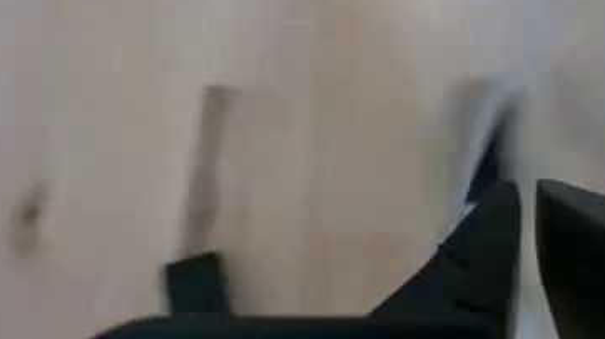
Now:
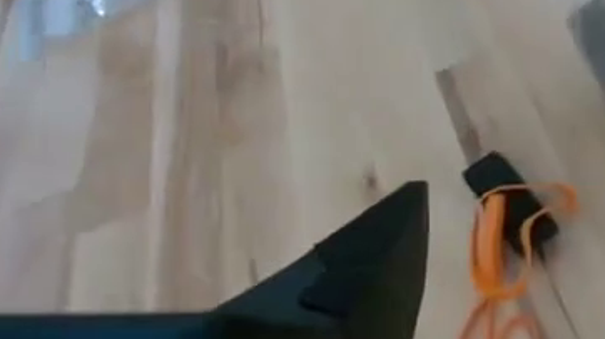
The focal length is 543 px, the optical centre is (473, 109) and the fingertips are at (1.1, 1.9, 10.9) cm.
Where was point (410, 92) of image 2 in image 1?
[158, 101]
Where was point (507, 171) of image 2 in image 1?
[217, 297]
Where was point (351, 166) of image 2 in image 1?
[13, 183]
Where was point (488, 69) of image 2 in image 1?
[283, 107]
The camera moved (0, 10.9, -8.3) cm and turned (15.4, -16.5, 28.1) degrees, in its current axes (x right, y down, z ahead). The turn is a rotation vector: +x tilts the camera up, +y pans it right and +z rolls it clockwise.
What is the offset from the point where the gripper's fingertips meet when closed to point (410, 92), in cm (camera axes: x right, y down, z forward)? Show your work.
In image 1: (158, 101)
Lens distortion: small
Without the rotation = (158, 101) rotated by (-15.4, 16.5, -28.1) degrees = (389, 346)
Shift in y = 346 - 92 = 254 px
Pixels from centre = 346 - 109 = 237 px
Depth = (focal length · move down - pixels from centre · move ahead) / shift = (543 · 10.9 - 237 · (-8.3)) / 254 = (5918.7 - (-1967.1)) / 254 = 7885.8 / 254 = 31.0 cm
Right of the camera = (x - centre x) · depth / focal length = (410 - 473) · 31.0 / 543 = -3.6 cm
Down from the camera = (y - centre y) · depth / focal length = (92 - 109) · 31.0 / 543 = -1.0 cm
From the fingertips = (right, down, depth) - fingertips = (-3.6, -1.0, 31.0) - (1.1, 1.9, 10.9) = (-4.7, -2.9, 20.1) cm
If I closed now, would that point be between the fingertips? no
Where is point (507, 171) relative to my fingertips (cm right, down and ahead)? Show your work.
In image 1: (217, 297)
Lens distortion: small
Without the rotation = (217, 297) rotated by (-15.4, 16.5, -28.1) degrees = (521, 533)
Shift in y = 533 - 171 = 362 px
Pixels from centre = 533 - 109 = 424 px
Depth = (focal length · move down - pixels from centre · move ahead) / shift = (543 · 10.9 - 424 · (-8.3)) / 362 = (5918.7 - (-3519.2)) / 362 = 9437.9 / 362 = 26.1 cm
Right of the camera = (x - centre x) · depth / focal length = (507 - 473) · 26.1 / 543 = 1.6 cm
Down from the camera = (y - centre y) · depth / focal length = (171 - 109) · 26.1 / 543 = 3.0 cm
From the fingertips = (right, down, depth) - fingertips = (1.6, 3.0, 26.1) - (1.1, 1.9, 10.9) = (0.5, 1.1, 15.2) cm
If I closed now, would that point be between the fingertips? no
